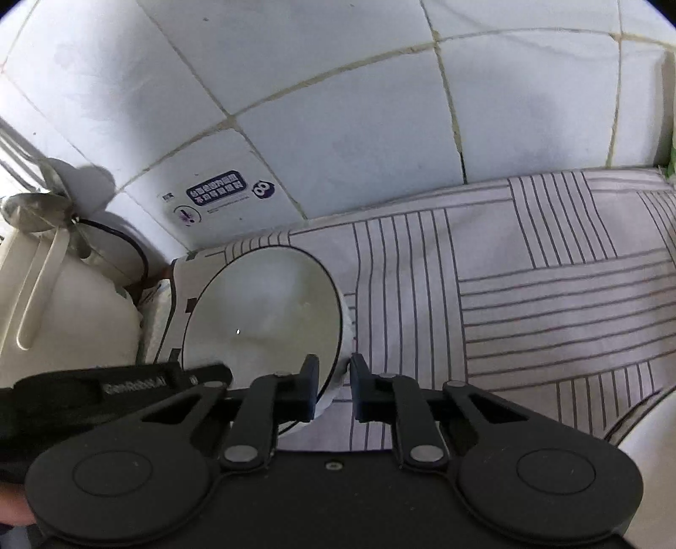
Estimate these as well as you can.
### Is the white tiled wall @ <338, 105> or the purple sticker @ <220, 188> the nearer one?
white tiled wall

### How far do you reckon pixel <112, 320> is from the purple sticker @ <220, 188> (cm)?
18.3

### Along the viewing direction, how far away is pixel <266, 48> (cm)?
15.0

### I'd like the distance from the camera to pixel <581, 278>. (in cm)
16.0

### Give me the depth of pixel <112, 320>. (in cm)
27.5

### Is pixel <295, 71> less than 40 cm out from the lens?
yes

